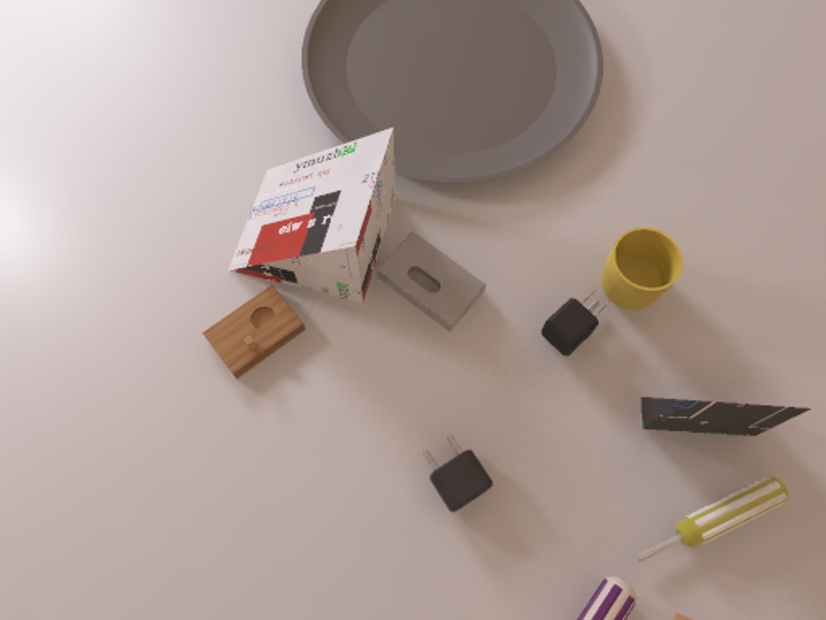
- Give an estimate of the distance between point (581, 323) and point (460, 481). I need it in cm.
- 14 cm
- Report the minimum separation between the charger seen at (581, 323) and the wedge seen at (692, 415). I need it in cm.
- 6 cm
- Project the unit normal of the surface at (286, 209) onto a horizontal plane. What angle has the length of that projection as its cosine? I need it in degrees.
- 49°
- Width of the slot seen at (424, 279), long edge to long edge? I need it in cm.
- 1 cm
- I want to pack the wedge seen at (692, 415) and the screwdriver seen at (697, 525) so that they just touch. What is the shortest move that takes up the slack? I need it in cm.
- 3 cm
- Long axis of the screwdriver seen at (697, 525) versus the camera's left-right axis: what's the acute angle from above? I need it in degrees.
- 24°
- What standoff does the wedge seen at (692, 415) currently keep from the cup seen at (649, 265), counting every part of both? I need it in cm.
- 7 cm
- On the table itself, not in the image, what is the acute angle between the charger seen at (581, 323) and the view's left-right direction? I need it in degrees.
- 43°
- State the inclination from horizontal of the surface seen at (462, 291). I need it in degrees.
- 0°
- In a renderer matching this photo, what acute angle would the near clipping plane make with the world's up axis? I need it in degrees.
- 68°
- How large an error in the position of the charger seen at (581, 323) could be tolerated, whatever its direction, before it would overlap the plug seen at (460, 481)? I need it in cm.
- 10 cm
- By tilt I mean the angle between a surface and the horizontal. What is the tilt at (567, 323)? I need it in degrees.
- 1°
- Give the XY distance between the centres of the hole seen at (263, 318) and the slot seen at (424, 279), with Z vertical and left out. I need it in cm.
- 12 cm
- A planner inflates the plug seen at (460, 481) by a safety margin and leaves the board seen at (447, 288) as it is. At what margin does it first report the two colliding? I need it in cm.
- 8 cm
